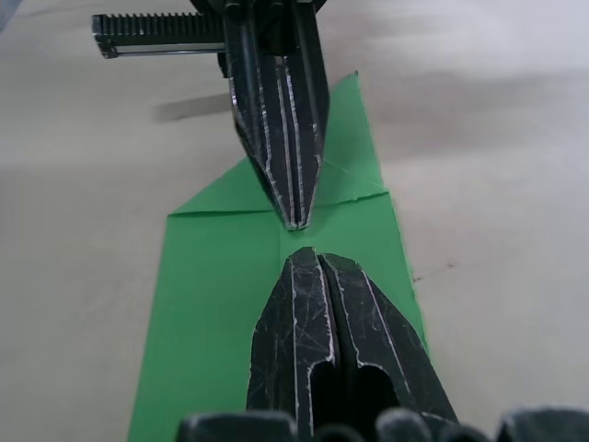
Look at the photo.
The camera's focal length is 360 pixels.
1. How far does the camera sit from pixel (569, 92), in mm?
The range from the camera to pixel (569, 92) is 151 mm.
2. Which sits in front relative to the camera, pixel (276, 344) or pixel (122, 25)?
Of pixel (276, 344) and pixel (122, 25), the camera is closer to pixel (276, 344).
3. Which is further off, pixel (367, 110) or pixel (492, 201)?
From the camera's viewpoint, the farther of pixel (367, 110) and pixel (492, 201) is pixel (367, 110).
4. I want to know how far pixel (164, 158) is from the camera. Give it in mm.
From the lens, pixel (164, 158) is about 138 mm away.
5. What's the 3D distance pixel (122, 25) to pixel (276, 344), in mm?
Taking depth into account, pixel (122, 25) and pixel (276, 344) are 121 mm apart.
